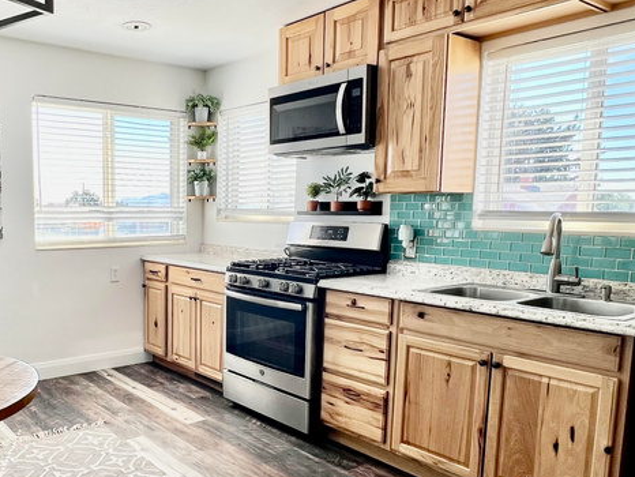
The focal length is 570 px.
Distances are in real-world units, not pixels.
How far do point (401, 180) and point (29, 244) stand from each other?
8.55ft

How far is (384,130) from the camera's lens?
3.46 m

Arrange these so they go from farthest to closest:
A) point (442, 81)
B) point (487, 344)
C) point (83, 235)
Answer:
point (83, 235) → point (442, 81) → point (487, 344)

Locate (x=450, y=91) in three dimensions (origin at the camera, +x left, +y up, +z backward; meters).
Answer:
(-0.61, 0.73, -3.25)

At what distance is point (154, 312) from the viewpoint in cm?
454

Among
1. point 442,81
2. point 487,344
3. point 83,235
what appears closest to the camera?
point 487,344

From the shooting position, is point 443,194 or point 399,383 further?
point 443,194

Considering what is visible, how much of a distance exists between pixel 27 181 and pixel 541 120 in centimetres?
323

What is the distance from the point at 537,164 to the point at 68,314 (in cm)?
324

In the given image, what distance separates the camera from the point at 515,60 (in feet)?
11.0

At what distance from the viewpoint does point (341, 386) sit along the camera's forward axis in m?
3.18

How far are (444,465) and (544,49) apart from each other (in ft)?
6.81

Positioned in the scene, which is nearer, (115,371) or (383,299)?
(383,299)

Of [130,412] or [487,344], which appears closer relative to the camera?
[487,344]

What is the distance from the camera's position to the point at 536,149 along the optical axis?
330 cm

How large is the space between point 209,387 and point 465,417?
202 centimetres

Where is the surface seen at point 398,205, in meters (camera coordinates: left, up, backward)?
(-0.43, 0.19, -3.74)

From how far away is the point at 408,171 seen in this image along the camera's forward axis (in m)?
3.37

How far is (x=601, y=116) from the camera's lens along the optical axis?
3.12m

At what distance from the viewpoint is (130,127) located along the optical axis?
15.0 ft

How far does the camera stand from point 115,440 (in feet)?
9.83

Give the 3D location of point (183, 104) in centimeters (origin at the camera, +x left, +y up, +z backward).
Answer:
(121, 116, -493)

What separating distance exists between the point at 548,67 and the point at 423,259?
113 centimetres
